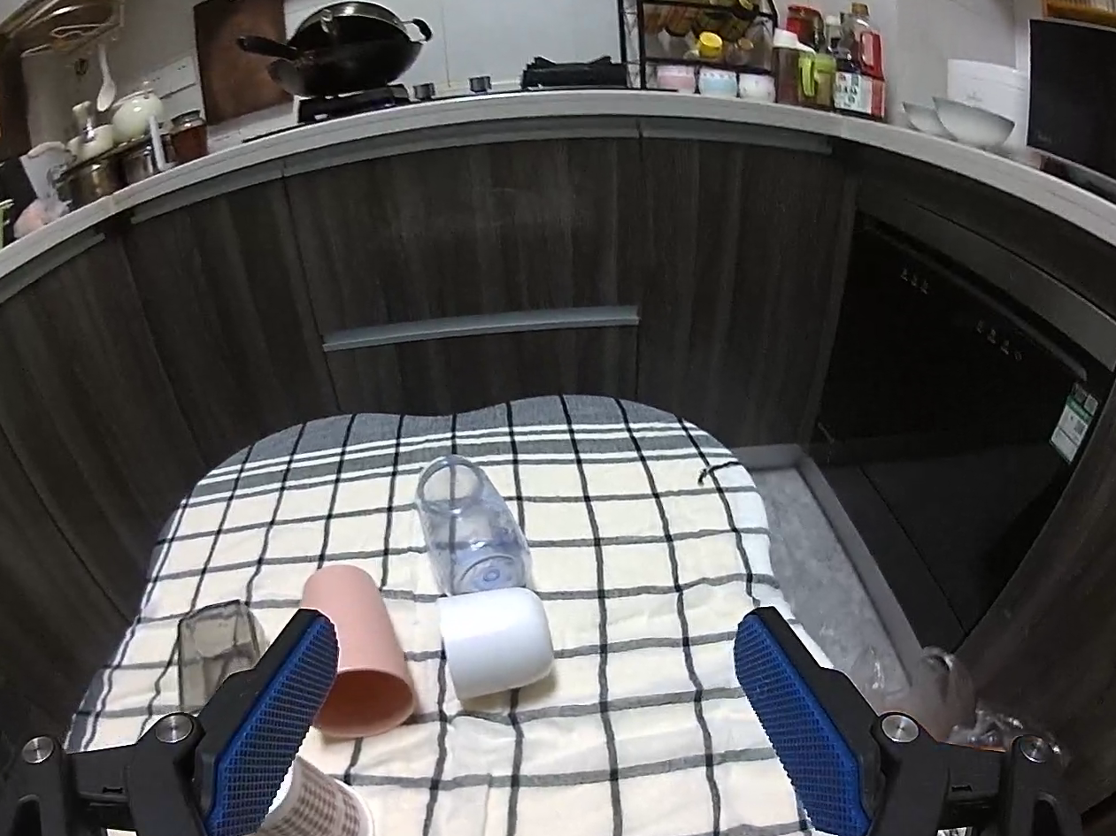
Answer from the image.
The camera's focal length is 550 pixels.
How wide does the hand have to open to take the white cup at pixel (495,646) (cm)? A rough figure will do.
about 6 centimetres
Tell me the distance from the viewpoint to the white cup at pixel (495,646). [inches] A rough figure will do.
about 12 inches
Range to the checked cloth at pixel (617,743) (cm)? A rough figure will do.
about 31 centimetres
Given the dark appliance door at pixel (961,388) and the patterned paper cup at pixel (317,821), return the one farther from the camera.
the dark appliance door
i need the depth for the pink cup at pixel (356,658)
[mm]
about 291 millimetres
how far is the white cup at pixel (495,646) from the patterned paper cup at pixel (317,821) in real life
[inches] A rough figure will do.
about 6 inches
